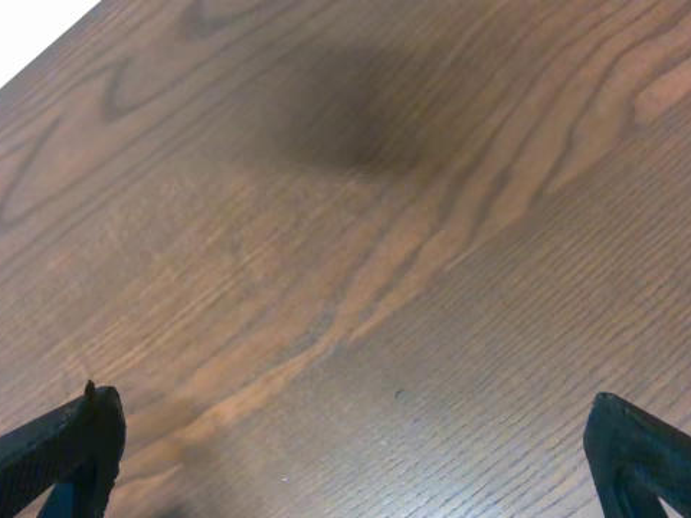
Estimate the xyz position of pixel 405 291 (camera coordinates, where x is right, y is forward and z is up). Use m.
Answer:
(0.038, 0.295, -0.020)

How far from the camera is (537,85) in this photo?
29.3cm

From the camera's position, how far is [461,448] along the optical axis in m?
0.274

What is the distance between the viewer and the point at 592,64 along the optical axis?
0.287 metres

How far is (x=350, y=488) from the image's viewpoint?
0.286 meters

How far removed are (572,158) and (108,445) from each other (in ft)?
0.929

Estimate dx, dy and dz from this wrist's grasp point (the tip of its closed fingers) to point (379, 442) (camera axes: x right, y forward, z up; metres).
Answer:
(0.019, 0.191, -0.078)

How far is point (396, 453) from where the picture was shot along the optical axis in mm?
282

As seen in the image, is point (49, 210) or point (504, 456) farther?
point (49, 210)

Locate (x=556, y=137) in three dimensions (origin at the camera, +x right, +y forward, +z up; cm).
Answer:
(13.1, 28.6, 7.6)

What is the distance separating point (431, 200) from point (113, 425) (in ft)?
0.788

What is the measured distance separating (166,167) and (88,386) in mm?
167

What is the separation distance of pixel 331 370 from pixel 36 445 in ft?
0.772

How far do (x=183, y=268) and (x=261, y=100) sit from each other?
13.4 cm

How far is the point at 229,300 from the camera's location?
0.323 m

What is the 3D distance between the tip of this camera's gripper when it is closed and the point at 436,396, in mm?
200

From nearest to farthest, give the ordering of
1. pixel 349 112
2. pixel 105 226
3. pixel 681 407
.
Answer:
pixel 681 407, pixel 349 112, pixel 105 226

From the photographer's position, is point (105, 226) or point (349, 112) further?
point (105, 226)

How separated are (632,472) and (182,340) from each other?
0.976 feet

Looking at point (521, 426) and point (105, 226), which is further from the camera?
point (105, 226)

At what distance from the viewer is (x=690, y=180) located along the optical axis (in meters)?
0.264

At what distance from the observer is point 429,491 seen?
0.275 meters

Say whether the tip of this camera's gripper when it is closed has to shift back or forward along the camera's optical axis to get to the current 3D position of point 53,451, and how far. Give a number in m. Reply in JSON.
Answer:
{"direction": "back", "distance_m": 0.020}

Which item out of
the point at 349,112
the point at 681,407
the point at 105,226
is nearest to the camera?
the point at 681,407

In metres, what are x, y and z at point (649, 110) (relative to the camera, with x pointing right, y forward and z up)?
(0.184, 0.275, 0.090)

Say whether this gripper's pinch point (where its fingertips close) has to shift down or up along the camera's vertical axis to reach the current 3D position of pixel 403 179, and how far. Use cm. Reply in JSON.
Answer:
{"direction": "up", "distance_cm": 8.7}

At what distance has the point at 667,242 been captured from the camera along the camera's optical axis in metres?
0.263
